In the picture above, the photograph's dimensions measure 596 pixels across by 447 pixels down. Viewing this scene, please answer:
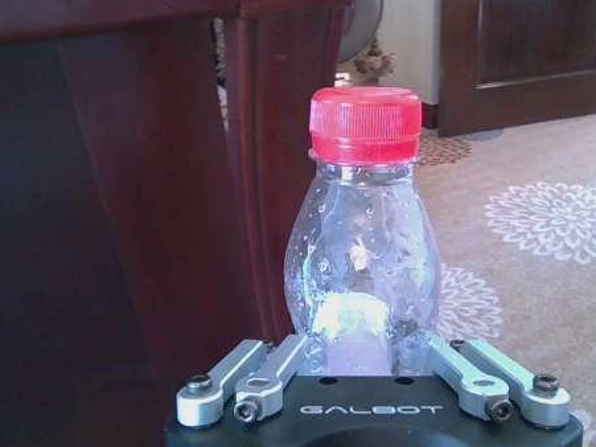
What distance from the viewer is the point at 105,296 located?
29.50 inches

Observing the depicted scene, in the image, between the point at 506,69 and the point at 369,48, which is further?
the point at 506,69

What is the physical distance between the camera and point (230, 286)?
2.746 ft

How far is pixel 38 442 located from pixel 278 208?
568 mm

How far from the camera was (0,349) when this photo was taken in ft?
2.222

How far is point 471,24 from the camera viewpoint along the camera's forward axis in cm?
170.7

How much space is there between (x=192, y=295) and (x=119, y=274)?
0.117 meters

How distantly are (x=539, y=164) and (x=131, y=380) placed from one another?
1.331 meters

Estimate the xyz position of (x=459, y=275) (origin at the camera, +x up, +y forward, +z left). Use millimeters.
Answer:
(-115, 1122, -356)

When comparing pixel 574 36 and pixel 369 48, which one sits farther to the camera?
pixel 574 36

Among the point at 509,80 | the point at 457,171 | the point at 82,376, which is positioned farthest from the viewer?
the point at 509,80

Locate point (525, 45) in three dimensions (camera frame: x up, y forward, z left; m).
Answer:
(0.638, 1.786, -0.815)

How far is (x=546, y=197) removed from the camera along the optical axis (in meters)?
1.389

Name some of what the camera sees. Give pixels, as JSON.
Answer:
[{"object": "bottle", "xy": [361, 250]}]

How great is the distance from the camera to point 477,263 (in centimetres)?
115.5

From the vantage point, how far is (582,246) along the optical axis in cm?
117.2

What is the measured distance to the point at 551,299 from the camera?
1.026m

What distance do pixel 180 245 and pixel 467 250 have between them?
722mm
